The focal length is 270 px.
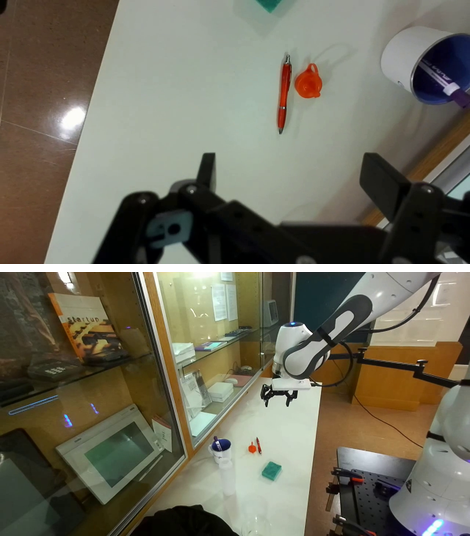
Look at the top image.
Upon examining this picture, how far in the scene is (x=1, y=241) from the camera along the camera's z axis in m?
1.61

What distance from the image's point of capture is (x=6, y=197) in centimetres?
144.5

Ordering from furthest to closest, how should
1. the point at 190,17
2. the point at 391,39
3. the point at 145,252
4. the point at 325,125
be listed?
the point at 325,125 → the point at 391,39 → the point at 190,17 → the point at 145,252

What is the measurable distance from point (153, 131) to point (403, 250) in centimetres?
42.3

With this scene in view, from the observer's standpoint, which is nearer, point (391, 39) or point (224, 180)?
point (391, 39)

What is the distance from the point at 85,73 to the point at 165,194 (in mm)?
916

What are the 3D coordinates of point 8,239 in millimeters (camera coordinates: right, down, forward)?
(-1359, 634, 1604)

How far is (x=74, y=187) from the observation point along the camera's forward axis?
49.6cm

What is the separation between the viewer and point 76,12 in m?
1.06

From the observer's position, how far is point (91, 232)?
0.56 m

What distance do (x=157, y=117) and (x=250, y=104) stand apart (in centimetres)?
15.3

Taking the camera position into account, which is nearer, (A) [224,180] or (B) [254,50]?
(B) [254,50]

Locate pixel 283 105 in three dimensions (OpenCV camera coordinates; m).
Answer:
(0.077, -0.046, 0.441)

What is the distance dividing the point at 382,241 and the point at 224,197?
0.48 meters

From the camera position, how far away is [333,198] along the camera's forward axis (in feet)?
1.90

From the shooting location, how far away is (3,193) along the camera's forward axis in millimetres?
1435

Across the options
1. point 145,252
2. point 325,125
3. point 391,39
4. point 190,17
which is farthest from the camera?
point 325,125

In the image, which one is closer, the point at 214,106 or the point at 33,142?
the point at 214,106

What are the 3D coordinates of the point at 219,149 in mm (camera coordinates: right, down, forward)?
(-31, 30, 485)

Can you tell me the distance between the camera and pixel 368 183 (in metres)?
0.15

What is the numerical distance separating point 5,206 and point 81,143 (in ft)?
4.87

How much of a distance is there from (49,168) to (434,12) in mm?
1631

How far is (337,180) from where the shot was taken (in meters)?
0.55
